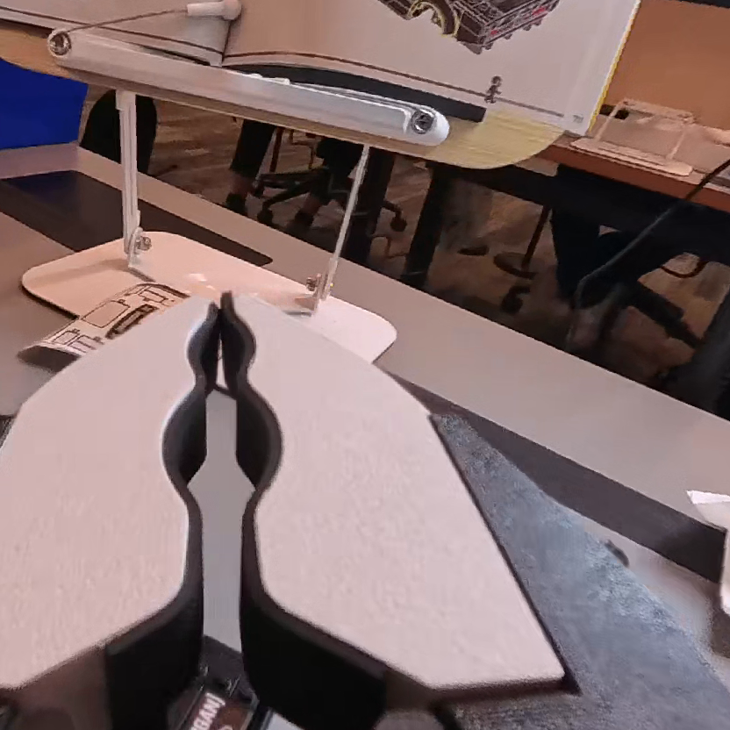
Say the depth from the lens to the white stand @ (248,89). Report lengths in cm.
34.8 cm
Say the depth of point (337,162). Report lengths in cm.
256.4 cm
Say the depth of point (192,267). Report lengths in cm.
51.5 cm
